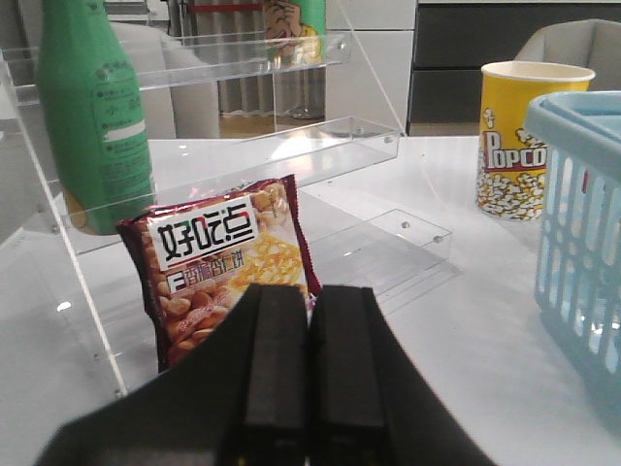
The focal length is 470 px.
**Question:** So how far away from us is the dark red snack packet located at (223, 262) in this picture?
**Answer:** About 35.0 cm.

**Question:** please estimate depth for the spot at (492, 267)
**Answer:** Estimated at 50.2 cm.

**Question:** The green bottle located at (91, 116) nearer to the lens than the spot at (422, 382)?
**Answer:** no

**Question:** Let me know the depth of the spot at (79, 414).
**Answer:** The camera is 33.2 cm from the spot at (79, 414).

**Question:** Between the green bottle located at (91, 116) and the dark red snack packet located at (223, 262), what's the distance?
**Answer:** The distance is about 13.2 cm.

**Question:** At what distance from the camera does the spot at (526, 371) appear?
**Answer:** 36.7 cm, roughly.

